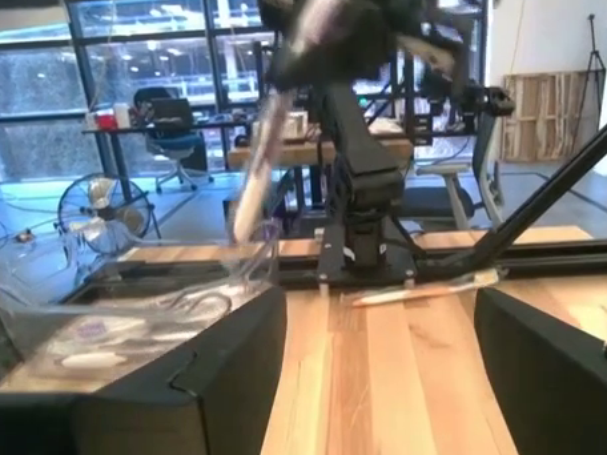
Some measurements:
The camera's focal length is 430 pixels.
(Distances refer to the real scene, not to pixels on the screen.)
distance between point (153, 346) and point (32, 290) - 17.1 centimeters.
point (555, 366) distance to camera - 6.9 centimeters.
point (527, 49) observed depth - 377.6 centimeters.
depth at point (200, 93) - 416.3 centimeters.
